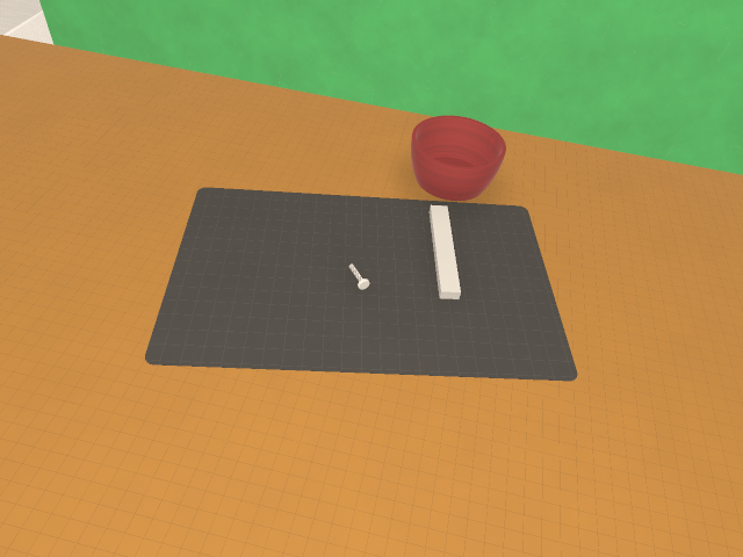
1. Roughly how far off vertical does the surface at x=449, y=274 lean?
roughly 90°
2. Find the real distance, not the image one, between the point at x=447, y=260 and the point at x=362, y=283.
roughly 98 mm
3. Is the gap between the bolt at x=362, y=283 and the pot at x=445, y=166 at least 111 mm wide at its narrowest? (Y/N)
Y
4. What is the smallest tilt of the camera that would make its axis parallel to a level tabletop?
roughly 46°
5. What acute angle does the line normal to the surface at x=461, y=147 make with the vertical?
roughly 73°
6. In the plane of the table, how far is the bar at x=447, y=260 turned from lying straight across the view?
roughly 90°
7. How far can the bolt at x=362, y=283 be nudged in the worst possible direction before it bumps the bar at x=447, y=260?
roughly 72 mm
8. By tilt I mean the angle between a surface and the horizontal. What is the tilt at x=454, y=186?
roughly 78°
